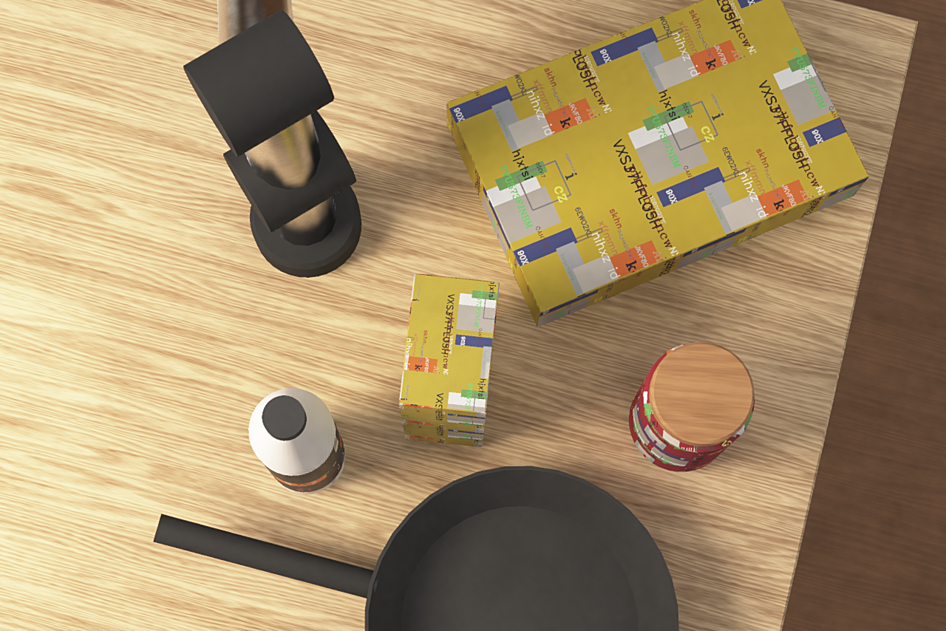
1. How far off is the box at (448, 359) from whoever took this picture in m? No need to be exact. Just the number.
1.2
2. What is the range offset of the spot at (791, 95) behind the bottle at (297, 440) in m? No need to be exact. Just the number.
0.2
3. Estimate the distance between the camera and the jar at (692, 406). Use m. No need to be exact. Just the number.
1.2
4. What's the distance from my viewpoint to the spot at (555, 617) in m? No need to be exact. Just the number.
1.3
